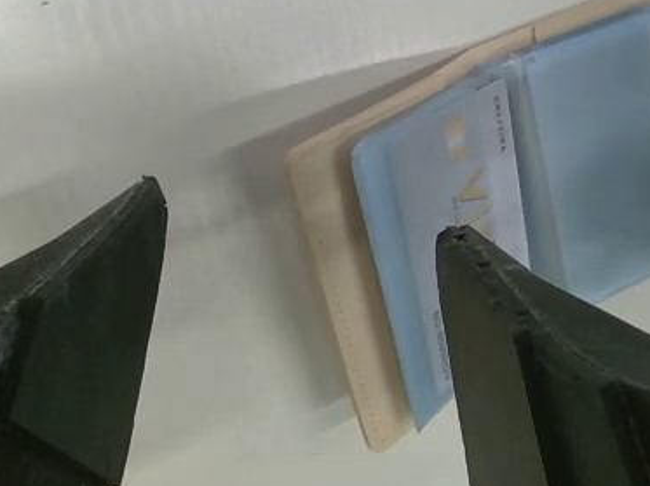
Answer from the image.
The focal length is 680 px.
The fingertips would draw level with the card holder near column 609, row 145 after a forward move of 0.07 m.
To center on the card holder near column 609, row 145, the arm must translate right.
